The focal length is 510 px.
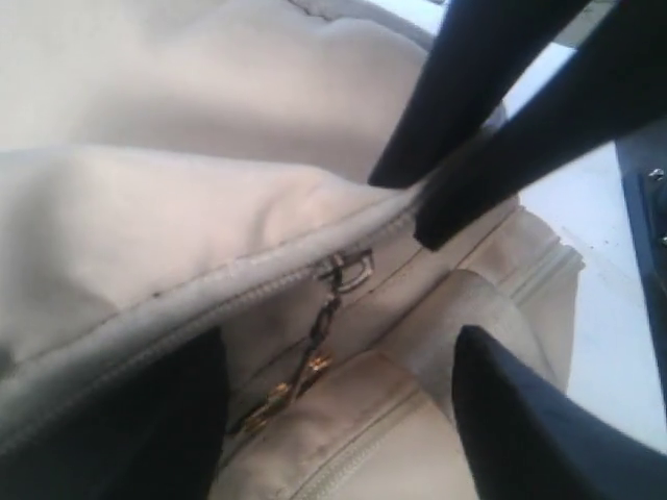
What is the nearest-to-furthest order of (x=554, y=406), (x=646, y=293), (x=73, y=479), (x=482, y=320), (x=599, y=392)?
(x=73, y=479) → (x=554, y=406) → (x=482, y=320) → (x=599, y=392) → (x=646, y=293)

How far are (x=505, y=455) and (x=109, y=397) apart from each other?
0.068 meters

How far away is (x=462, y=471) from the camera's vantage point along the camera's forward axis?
0.436 feet

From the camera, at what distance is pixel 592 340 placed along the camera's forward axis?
11.99 inches

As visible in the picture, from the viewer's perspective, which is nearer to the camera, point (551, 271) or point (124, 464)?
point (124, 464)

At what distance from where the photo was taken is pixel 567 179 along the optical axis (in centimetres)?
40.6

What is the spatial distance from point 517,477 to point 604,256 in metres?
0.313

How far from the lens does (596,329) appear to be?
12.20 inches

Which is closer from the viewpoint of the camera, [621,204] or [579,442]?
[579,442]

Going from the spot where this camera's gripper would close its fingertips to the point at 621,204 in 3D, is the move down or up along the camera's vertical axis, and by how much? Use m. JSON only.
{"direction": "up", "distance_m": 0.049}

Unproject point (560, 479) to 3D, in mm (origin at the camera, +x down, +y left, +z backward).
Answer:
(33, -30, -68)

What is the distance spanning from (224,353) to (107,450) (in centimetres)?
4.6

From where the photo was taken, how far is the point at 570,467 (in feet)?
0.218

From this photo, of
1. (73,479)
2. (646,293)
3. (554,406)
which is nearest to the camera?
(73,479)

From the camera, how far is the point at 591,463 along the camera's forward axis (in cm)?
6.7

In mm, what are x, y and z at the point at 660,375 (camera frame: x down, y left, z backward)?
(85, -188, -296)

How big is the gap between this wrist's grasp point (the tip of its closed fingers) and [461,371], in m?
0.028

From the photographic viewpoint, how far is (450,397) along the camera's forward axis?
13.5 cm

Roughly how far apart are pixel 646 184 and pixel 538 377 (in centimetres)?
36.7

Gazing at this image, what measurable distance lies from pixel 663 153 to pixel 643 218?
0.080 metres

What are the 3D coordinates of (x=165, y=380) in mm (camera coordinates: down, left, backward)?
(27, 29, -89)

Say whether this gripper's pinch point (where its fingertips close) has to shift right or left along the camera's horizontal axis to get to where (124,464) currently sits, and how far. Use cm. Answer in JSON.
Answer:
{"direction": "left", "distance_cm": 2.8}

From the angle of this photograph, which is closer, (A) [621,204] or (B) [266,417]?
(B) [266,417]

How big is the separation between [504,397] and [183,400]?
2.17 inches

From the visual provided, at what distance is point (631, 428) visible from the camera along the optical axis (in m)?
0.270

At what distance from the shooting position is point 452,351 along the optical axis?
0.464ft

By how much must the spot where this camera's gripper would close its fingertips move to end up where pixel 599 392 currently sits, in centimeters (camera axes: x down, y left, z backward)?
(5.8, -14.3, -16.1)
